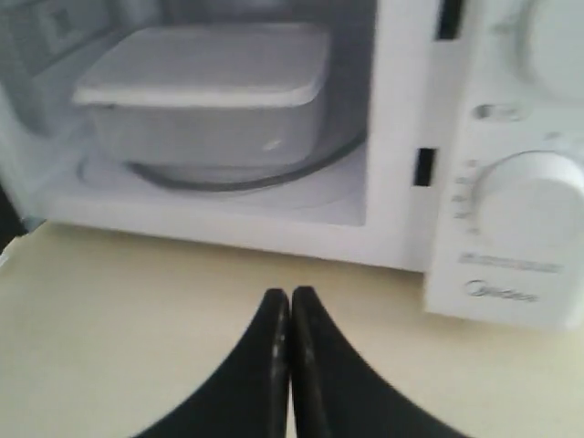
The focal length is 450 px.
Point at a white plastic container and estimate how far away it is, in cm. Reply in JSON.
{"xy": [205, 78], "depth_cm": 31.3}
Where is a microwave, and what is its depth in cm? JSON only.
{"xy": [511, 265], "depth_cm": 23.1}
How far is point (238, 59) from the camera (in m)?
0.337
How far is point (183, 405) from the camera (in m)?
0.068
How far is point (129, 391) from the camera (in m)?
0.278
